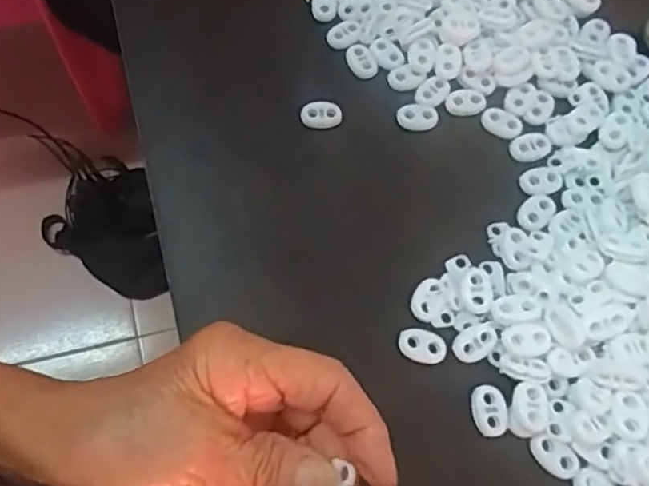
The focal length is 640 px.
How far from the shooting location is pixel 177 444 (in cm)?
22.4

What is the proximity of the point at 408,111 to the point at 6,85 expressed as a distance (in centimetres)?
87.9

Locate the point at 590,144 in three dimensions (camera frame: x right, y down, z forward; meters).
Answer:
(0.143, -0.056, 0.374)

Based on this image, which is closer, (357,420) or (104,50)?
(357,420)

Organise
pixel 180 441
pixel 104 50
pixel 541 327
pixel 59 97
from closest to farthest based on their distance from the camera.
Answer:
pixel 180 441
pixel 541 327
pixel 104 50
pixel 59 97

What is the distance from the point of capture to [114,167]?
107.8cm

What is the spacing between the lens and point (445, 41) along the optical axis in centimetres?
37.7

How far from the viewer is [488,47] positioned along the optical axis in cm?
38.0

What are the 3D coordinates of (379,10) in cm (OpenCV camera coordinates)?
(3.2, -14.0, 38.3)

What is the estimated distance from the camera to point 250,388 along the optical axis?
231 millimetres

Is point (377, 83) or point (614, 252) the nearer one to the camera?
point (614, 252)

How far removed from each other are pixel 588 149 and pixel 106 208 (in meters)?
0.833

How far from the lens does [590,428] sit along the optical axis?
31.7 centimetres

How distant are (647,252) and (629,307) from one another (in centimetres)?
3.1

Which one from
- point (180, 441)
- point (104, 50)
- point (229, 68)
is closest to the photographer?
point (180, 441)

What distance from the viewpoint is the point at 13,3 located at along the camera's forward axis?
0.807 meters

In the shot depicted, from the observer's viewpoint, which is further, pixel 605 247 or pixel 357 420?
pixel 605 247

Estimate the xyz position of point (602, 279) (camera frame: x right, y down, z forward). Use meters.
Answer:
(0.131, 0.016, 0.334)

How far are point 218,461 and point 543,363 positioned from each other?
17.0 centimetres

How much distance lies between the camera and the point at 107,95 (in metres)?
1.053

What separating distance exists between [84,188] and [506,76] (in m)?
0.894

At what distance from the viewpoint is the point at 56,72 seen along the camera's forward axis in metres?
0.975
